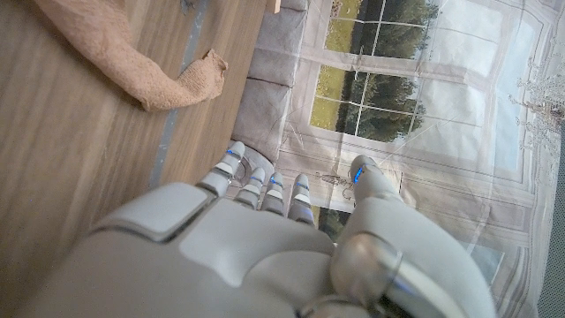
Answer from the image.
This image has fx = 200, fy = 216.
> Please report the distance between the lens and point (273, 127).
Roughly 20.4 in
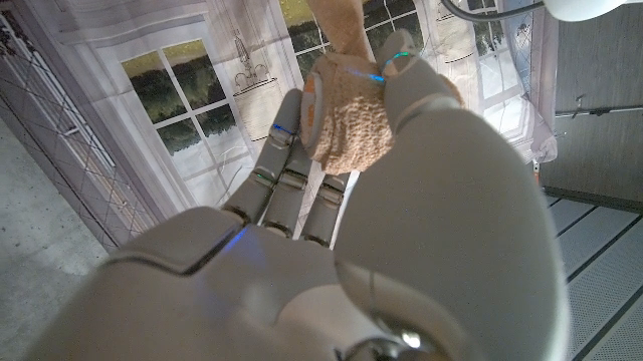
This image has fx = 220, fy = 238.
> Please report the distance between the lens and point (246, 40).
Roughly 20.3 in
